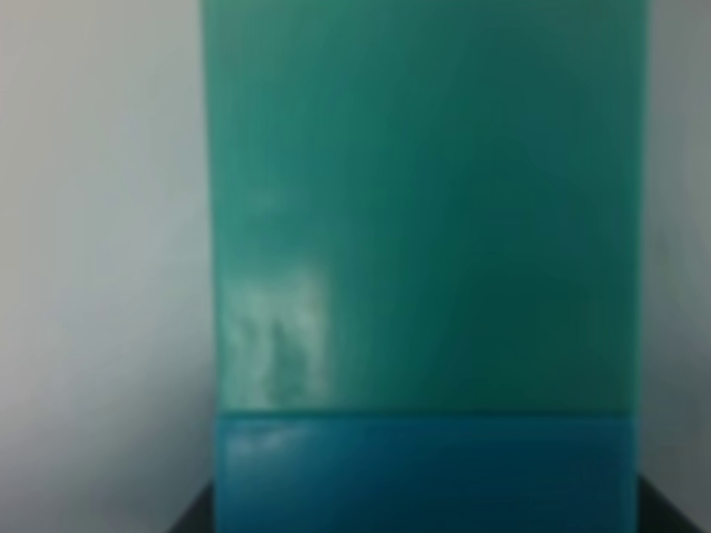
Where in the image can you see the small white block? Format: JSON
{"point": null}

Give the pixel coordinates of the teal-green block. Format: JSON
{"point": [423, 189]}

